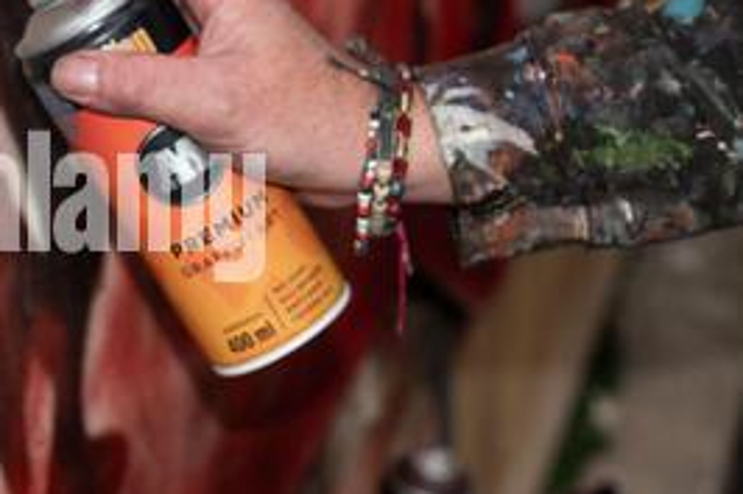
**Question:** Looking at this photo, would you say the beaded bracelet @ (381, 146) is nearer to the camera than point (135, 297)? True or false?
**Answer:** True

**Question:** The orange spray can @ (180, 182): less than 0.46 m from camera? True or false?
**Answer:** False

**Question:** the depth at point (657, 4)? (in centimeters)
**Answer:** I'd estimate 117.3 cm.

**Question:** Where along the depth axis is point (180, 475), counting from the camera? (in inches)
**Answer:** 54.9 in from the camera.

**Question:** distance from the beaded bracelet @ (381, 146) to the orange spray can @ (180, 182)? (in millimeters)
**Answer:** My estimate is 107 mm.

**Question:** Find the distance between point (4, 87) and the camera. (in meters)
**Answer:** Point (4, 87) sits about 1.116 m away.

